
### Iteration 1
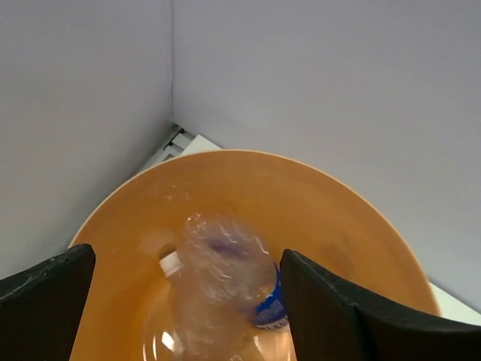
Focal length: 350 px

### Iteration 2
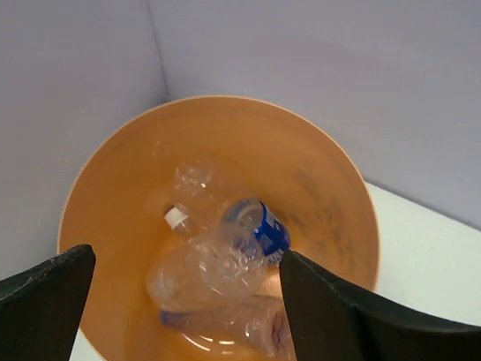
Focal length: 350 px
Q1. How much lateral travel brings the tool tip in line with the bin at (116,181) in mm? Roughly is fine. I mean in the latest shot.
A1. left 70 mm

